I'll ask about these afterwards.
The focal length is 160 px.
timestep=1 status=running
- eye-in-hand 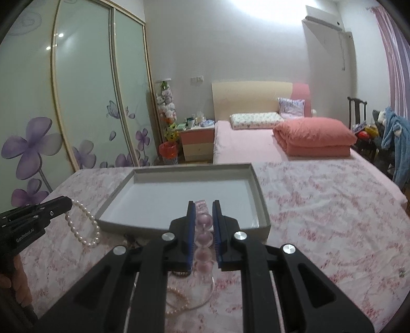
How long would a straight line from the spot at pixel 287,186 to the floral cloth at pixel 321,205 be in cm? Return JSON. {"answer_cm": 9.8}
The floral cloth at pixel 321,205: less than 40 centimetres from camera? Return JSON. {"answer": true}
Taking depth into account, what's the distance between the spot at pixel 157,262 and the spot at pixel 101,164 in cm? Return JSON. {"answer_cm": 140.3}
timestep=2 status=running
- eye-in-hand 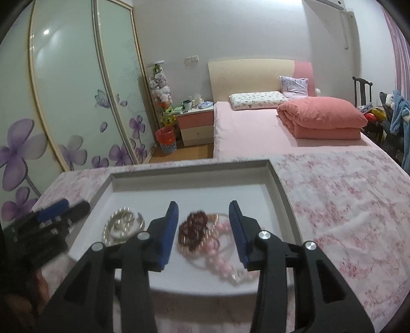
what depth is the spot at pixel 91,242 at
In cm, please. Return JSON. {"answer_cm": 19.6}
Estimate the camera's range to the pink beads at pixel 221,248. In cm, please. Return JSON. {"answer_cm": 17.2}
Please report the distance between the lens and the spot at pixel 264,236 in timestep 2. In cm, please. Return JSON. {"answer_cm": 7.6}
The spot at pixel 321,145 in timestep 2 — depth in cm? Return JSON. {"answer_cm": 86.7}
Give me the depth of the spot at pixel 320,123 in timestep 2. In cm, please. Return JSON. {"answer_cm": 83.0}
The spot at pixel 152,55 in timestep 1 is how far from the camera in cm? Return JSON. {"answer_cm": 184.4}
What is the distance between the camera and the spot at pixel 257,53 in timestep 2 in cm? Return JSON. {"answer_cm": 159.6}
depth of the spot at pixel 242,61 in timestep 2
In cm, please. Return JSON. {"answer_cm": 164.9}
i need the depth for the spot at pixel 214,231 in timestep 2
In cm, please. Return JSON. {"answer_cm": 18.6}
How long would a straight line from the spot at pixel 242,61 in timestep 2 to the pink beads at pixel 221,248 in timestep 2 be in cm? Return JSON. {"answer_cm": 209.0}
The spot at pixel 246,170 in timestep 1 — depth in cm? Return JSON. {"answer_cm": 38.7}
